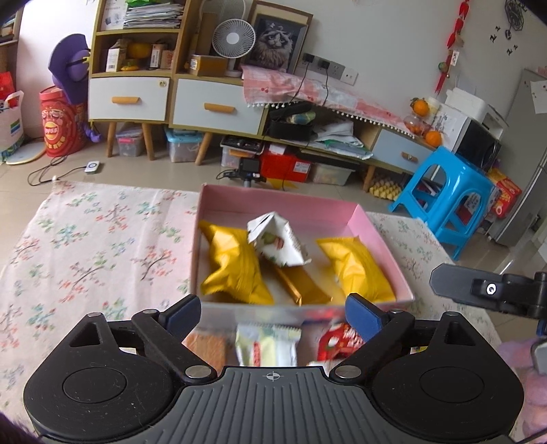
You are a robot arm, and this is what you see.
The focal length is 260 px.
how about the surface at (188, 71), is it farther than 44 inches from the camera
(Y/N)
N
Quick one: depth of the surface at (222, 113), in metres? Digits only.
0.915
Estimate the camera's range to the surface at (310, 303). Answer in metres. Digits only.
0.271
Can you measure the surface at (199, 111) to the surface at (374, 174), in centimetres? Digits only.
97.8
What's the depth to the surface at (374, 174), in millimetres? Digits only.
1338
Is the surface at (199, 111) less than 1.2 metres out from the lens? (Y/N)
Y
